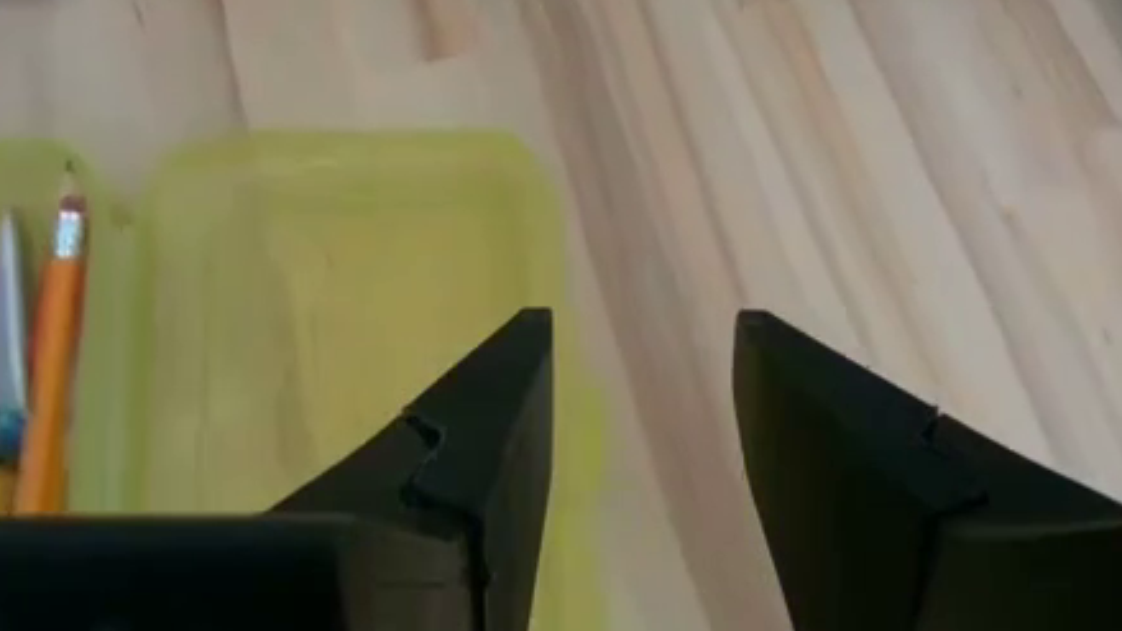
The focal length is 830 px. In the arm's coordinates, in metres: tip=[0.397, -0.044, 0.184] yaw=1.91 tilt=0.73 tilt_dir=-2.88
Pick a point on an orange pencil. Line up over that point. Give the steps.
Orange pencil: pixel (44, 466)
Where the gripper would land: (558, 454)
Gap right in the picture ≈ -0.167 m
Gap up in the picture ≈ -0.009 m
Picture right, in the arm's axes = (cos(yaw), sin(yaw)) = (cos(1.91), sin(1.91)) = (-0.333, 0.943)
Picture up, in the arm's axes = (-sin(yaw), cos(yaw)) = (-0.943, -0.333)
Move = gap right × picture right + gap up × picture up = -0.167 × (-0.333, 0.943) + (-0.009) × (-0.943, -0.333) = (0.064, -0.154) m
Goal = tip + move = (0.397, -0.044) + (0.064, -0.154) = (0.461, -0.198) m
Length of the move = √(0.064² + (-0.154)²) = 0.167 m
Lined up before the move (within 0.02 m)? 0.167 ≥ 0.02, so no
